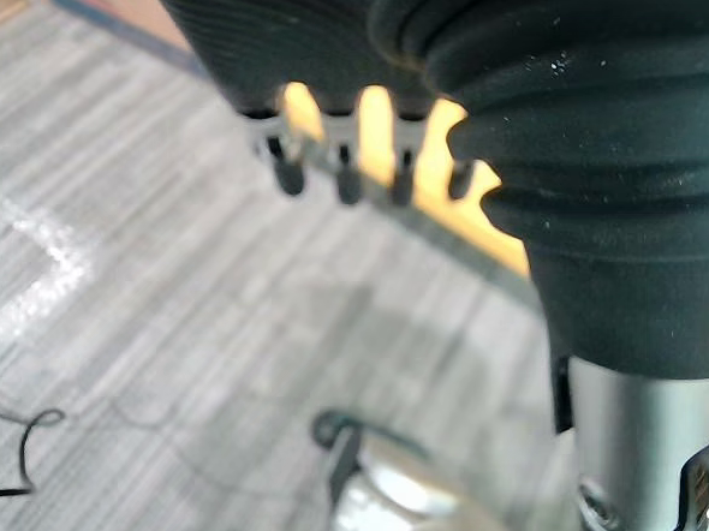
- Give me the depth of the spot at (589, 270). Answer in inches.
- 2.8 inches.
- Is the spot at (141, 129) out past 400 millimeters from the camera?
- Yes.
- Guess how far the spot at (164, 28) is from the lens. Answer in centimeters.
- 63.8 centimeters.
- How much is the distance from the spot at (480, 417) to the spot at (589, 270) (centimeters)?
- 54.4 centimeters.
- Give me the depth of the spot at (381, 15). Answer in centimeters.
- 6.7 centimeters.
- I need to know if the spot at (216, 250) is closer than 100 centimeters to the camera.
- Yes.
